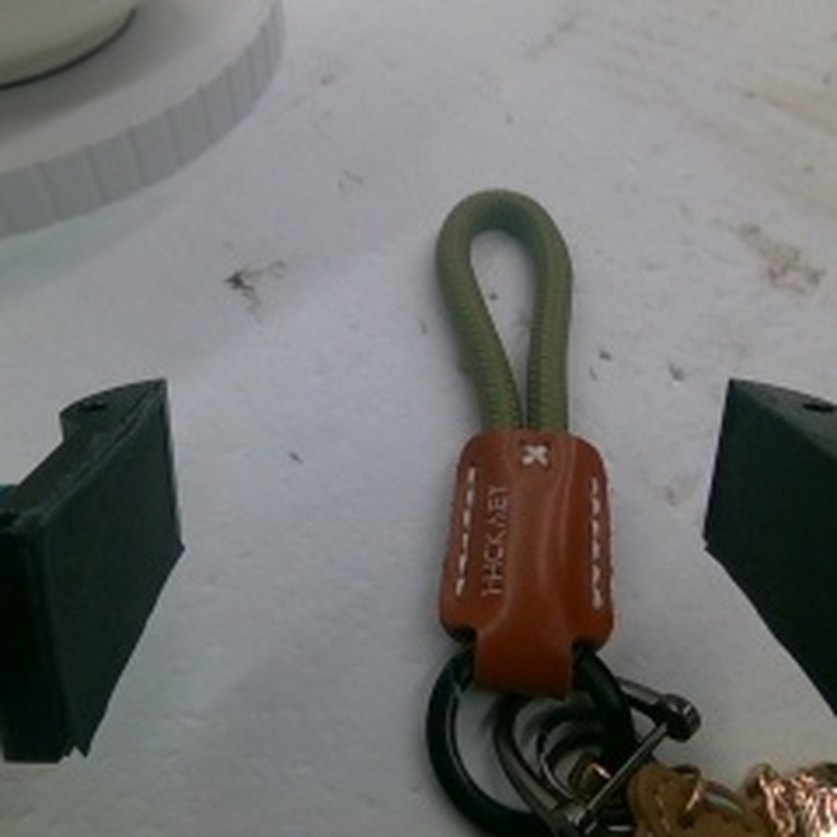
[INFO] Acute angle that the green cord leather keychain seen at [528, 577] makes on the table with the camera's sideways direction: 89°
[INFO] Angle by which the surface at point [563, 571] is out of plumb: 84°
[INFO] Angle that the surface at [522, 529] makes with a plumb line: 74°
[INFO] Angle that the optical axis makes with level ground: 55°
